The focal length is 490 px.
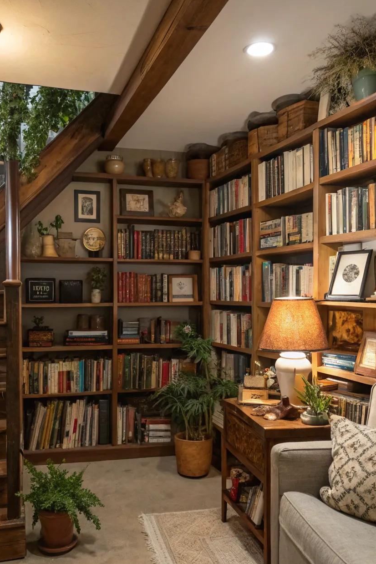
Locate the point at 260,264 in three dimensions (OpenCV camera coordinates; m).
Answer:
(0.51, -0.12, 3.47)

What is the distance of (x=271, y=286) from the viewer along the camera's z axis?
334cm

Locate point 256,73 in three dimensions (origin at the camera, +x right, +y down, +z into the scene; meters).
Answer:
(0.39, -1.18, 2.83)

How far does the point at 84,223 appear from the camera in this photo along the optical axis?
4.13m

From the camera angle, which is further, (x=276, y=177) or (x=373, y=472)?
(x=276, y=177)

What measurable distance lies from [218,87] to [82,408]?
8.37ft

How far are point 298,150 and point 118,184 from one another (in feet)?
5.68

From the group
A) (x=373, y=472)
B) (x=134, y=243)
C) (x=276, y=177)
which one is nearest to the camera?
(x=373, y=472)

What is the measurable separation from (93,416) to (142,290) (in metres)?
1.11

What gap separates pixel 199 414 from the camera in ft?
11.3

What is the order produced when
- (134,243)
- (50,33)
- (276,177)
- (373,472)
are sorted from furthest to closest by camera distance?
(134,243) > (276,177) > (50,33) > (373,472)

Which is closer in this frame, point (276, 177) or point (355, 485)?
point (355, 485)

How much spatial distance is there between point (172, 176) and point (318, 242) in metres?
1.83

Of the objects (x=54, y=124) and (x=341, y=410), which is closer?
(x=341, y=410)

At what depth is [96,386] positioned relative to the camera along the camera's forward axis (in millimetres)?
3887

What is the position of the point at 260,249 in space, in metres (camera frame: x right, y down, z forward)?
(0.50, -0.23, 3.43)

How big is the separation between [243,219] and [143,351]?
1475 mm

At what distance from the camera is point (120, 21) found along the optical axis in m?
2.23

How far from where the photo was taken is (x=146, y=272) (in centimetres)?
431

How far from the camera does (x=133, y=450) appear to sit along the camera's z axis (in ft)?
12.7

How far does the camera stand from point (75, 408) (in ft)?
12.5

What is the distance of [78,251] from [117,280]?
0.43 meters

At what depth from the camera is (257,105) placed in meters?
3.30
